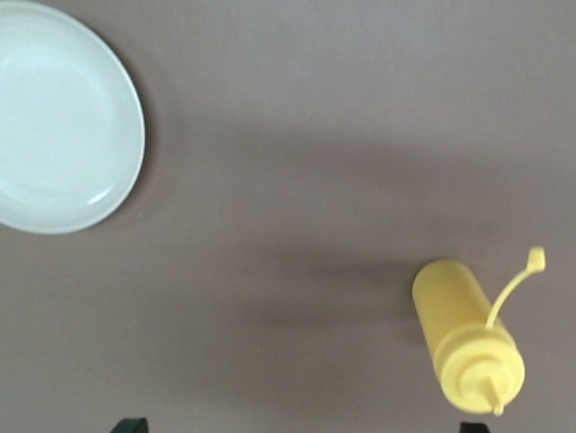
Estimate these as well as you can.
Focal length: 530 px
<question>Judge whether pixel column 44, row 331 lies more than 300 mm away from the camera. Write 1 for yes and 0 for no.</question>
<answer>1</answer>
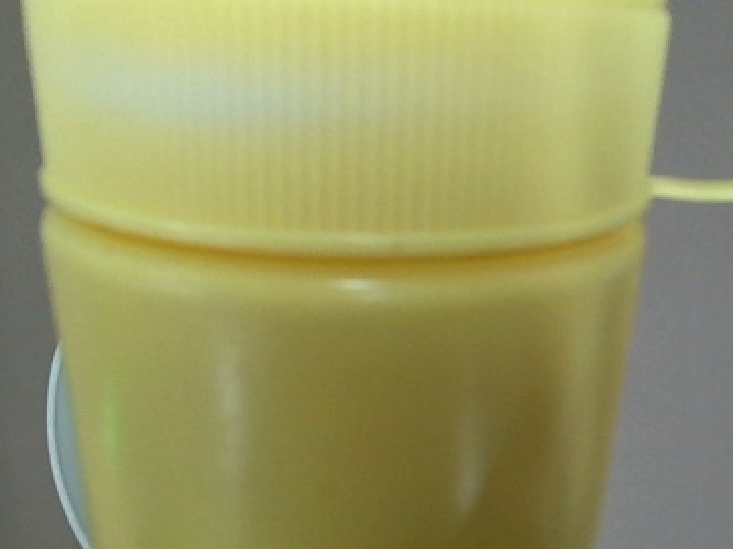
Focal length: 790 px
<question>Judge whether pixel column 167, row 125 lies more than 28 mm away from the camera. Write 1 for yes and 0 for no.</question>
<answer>1</answer>
